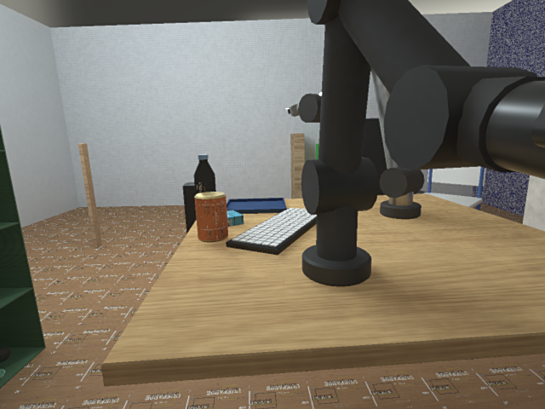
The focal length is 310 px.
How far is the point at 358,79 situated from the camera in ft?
1.439

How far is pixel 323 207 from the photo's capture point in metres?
0.489

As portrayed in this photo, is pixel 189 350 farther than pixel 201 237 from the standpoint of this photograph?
No

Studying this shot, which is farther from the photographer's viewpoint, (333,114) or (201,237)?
(201,237)

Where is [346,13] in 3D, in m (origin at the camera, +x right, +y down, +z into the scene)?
(0.093, -0.242, 0.392)

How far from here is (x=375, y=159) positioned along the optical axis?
2.106 metres

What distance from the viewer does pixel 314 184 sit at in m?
0.489

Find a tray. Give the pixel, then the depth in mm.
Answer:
(256, 204), 1117 mm

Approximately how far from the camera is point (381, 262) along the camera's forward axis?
0.597 meters

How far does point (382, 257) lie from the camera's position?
618mm

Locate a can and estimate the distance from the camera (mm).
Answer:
[211,216], 719 mm

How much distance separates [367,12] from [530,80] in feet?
0.671

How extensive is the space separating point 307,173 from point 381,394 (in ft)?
3.574

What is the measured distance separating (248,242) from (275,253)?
7.2 cm

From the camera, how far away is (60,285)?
217.1 cm

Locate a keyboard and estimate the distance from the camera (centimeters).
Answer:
(275, 233), 73.8 centimeters

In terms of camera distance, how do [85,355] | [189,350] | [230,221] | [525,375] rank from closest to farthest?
1. [189,350]
2. [230,221]
3. [525,375]
4. [85,355]

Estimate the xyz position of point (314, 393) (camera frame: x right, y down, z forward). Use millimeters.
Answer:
(163, 731, 1202)

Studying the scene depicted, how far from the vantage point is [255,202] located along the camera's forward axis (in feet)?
3.811

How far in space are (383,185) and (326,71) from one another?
547mm
